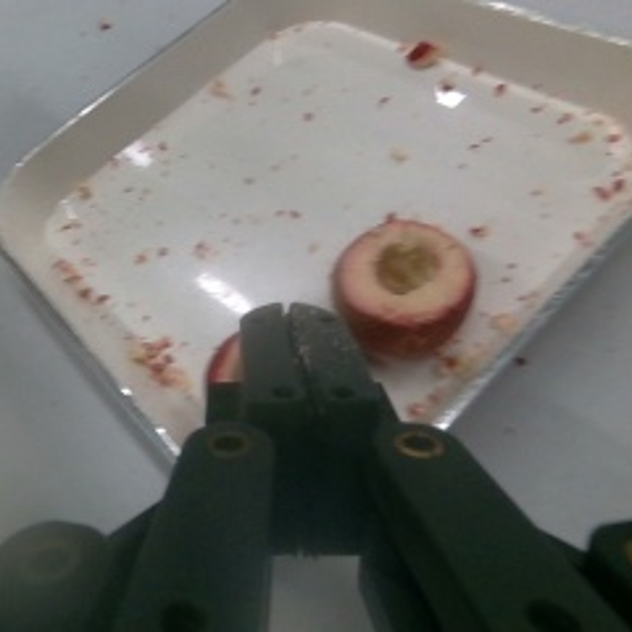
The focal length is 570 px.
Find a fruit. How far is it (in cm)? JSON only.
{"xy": [406, 275], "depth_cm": 12.2}
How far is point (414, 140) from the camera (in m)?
0.164
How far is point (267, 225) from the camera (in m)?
0.162
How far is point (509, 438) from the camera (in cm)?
11.8
